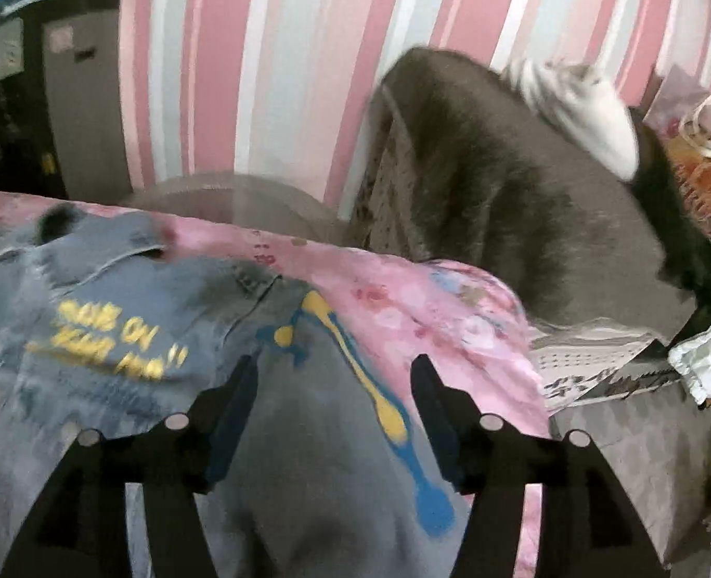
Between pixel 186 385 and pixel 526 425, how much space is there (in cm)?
26.5

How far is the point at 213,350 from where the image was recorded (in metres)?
0.19

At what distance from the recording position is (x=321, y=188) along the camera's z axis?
788 mm

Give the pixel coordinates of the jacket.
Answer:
(98, 350)

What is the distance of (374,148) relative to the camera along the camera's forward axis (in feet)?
2.25

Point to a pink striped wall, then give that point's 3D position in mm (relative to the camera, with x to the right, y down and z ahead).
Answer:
(280, 64), at (-149, -471, 537)

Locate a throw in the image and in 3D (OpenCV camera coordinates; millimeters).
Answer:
(514, 183), at (156, -99, 270)

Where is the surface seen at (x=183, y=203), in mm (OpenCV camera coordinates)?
(-399, -198, 651)

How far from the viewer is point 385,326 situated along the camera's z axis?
0.877 ft

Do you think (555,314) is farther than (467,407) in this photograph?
Yes

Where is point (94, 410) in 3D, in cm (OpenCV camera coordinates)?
(-16.7, 8.2, 14.5)

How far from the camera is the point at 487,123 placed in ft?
0.94

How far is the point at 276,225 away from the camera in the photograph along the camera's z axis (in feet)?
2.32

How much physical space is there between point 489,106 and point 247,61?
20.04 inches

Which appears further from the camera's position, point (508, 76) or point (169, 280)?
point (508, 76)

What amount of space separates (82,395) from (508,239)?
0.40 meters

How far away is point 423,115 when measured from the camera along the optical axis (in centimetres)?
37.6

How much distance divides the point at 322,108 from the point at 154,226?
532 mm

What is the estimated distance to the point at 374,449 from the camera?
13.3cm

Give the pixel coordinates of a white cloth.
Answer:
[587, 105]

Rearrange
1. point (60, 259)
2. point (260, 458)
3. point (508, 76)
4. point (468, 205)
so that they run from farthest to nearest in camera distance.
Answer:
point (508, 76) > point (468, 205) > point (60, 259) > point (260, 458)
